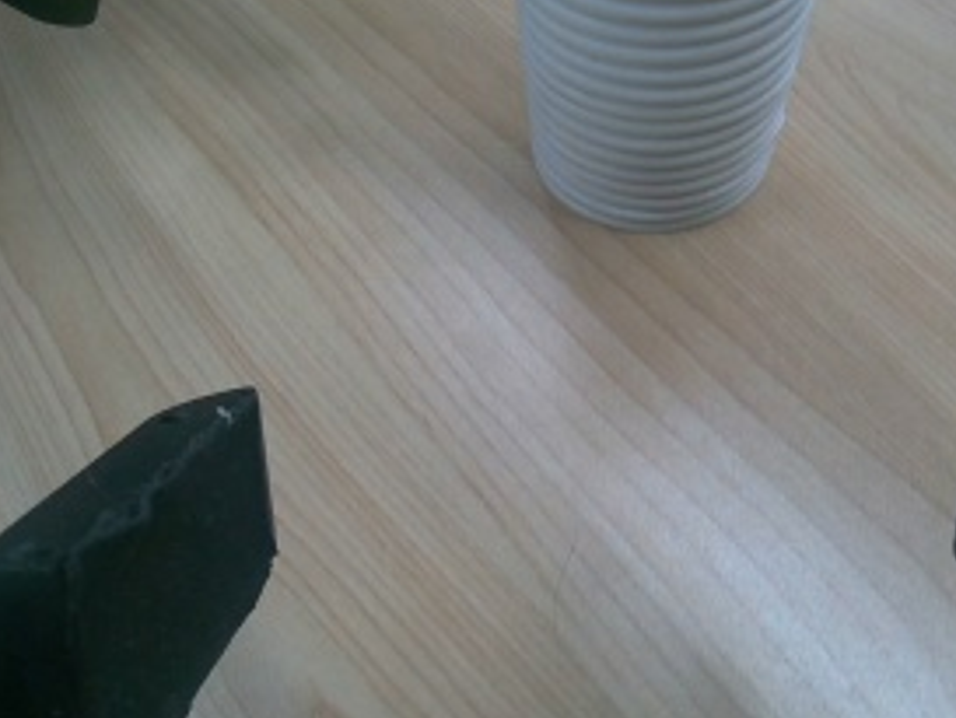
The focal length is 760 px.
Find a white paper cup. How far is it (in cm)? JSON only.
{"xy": [663, 33], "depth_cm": 15.8}
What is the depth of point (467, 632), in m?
0.168
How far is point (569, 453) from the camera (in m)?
0.186
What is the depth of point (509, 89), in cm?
24.8
